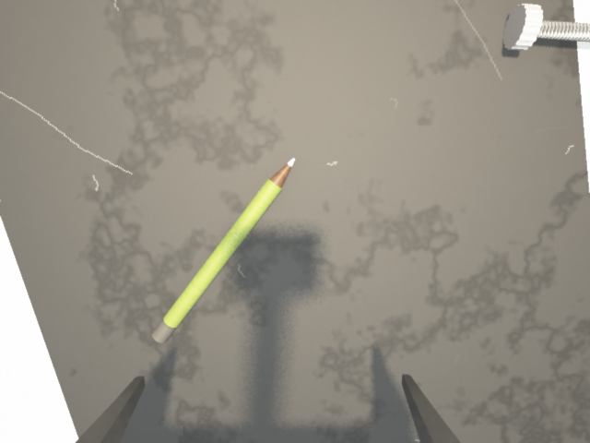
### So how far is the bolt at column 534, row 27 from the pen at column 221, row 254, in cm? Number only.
18.0

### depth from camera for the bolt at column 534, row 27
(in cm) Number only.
17.6

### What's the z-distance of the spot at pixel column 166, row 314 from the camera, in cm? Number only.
21.5

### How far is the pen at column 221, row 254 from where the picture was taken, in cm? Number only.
20.5

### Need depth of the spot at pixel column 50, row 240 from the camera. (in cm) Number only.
21.3

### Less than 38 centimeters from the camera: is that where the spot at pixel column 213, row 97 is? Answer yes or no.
yes

